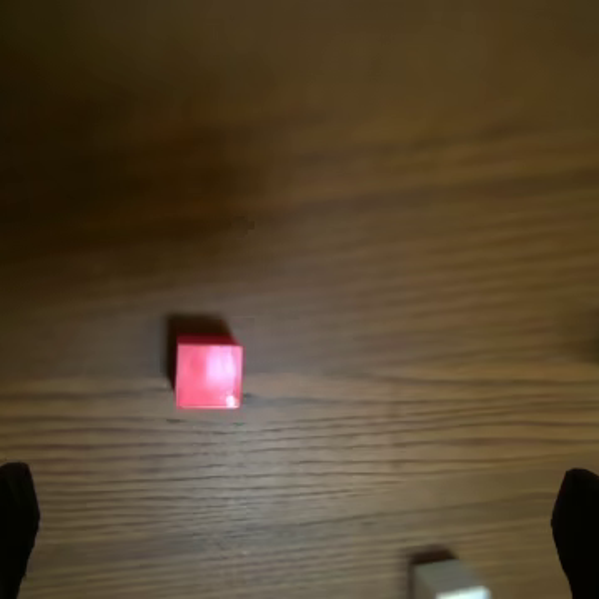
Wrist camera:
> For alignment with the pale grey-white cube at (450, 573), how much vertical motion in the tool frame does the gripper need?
16.8 centimetres down
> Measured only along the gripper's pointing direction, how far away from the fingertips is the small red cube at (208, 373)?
11.2 centimetres
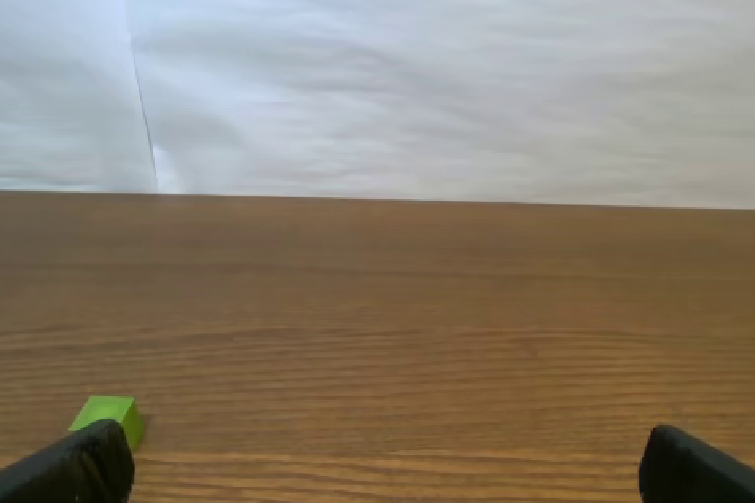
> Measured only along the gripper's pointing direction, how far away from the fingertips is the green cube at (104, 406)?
15.7 centimetres
